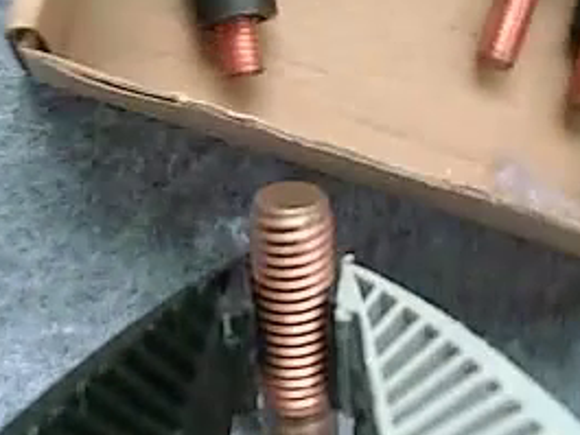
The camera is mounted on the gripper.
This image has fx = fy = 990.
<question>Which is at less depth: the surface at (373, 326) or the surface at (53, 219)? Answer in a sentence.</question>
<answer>Looking at the surface at (373, 326) and the surface at (53, 219), the camera sits closer to the surface at (373, 326).</answer>
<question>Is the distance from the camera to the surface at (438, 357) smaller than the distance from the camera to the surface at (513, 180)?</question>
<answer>Yes.</answer>
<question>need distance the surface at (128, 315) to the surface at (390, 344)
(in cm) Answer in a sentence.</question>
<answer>The distance separating the surface at (128, 315) and the surface at (390, 344) is roughly 11.6 cm.</answer>
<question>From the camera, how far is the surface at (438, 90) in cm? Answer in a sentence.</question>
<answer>From the viewpoint of this photo, the surface at (438, 90) is 22.6 cm away.</answer>
